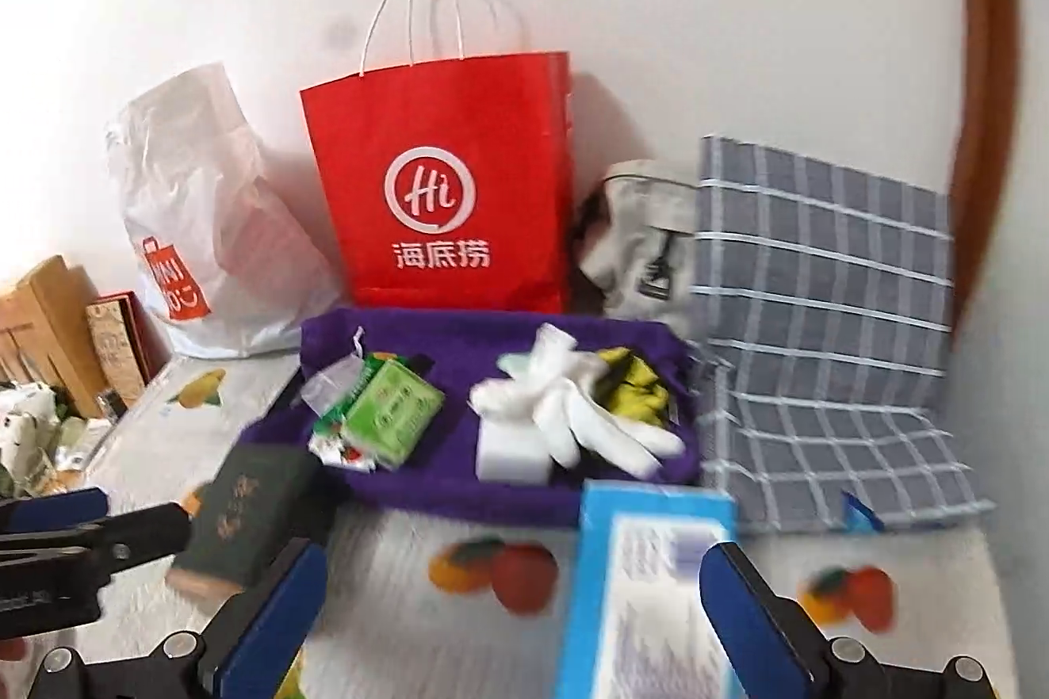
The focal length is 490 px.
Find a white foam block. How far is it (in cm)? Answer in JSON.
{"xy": [514, 456], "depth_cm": 32.9}
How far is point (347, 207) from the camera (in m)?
0.427
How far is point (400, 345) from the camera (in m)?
0.476
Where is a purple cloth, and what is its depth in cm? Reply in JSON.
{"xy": [435, 480], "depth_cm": 31.6}
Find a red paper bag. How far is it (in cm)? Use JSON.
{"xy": [445, 162], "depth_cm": 38.0}
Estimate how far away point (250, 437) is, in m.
0.356
